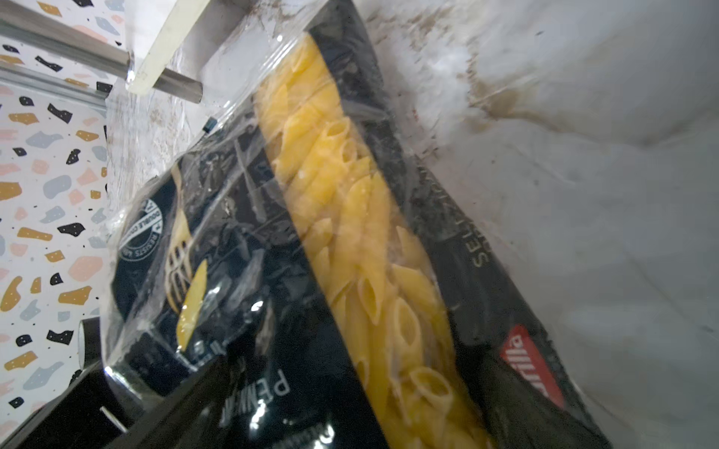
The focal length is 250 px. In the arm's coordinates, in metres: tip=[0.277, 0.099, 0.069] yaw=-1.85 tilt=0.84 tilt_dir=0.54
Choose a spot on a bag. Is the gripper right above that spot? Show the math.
Bag: pixel (315, 198)
Spot straight below the gripper: (415, 327)
Error right in the picture ≈ -0.009 m
Error up in the picture ≈ 0.059 m
Picture right, in the arm's axes = (cos(yaw), sin(yaw)) = (cos(-1.85), sin(-1.85)) = (-0.276, -0.961)
Picture up, in the arm's axes = (-sin(yaw), cos(yaw)) = (0.961, -0.276)
Move = error right × picture right + error up × picture up = -0.009 × (-0.276, -0.961) + 0.059 × (0.961, -0.276) = (0.059, -0.008) m
Target = tip + move = (0.277, 0.099) + (0.059, -0.008) = (0.336, 0.091) m
Length of the move = √(0.059² + (-0.008)²) = 0.060 m
Lined up (within 0.02 m)? 0.060 ≥ 0.02, so no
